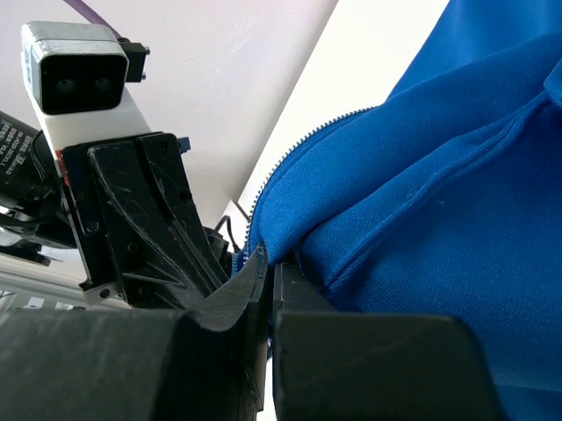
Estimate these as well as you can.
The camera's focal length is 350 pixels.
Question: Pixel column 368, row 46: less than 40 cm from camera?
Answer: No

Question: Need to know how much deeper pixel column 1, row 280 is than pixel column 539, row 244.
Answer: 53.3 cm, approximately.

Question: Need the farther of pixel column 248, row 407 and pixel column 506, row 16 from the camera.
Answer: Pixel column 506, row 16 is deeper.

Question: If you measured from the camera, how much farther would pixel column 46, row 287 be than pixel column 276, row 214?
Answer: Pixel column 46, row 287 is farther by 55.5 cm.

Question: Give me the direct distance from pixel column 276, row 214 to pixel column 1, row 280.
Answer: Best guess: 76.5 cm.

